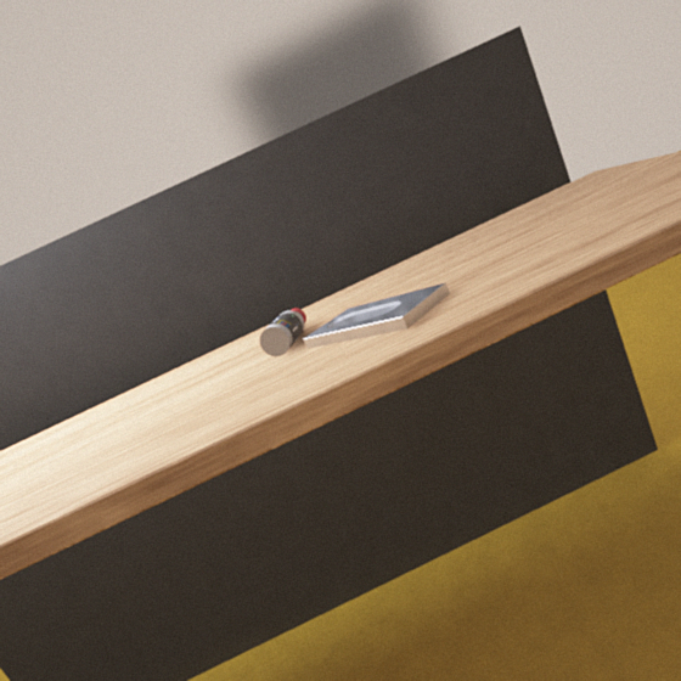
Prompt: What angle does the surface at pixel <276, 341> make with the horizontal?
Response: 90°.

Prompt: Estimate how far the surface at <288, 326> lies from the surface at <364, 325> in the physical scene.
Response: 156mm.

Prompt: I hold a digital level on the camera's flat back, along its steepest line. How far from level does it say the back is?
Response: 77°.

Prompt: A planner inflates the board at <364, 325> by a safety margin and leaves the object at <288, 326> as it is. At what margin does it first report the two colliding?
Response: 31mm.

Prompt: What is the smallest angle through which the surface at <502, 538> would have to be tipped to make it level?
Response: 0°.

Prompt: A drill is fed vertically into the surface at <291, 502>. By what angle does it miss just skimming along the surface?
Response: 0°.

